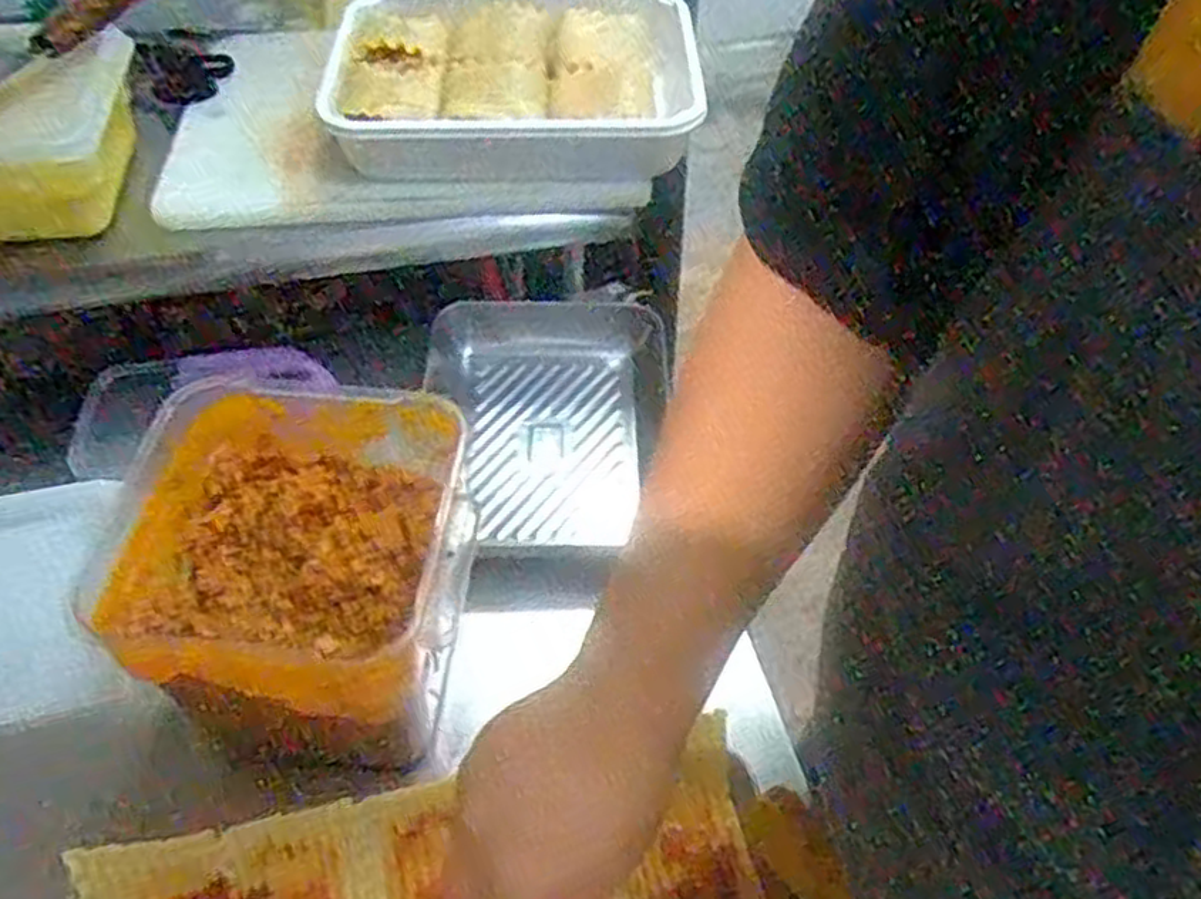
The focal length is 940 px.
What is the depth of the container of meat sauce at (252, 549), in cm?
55.6
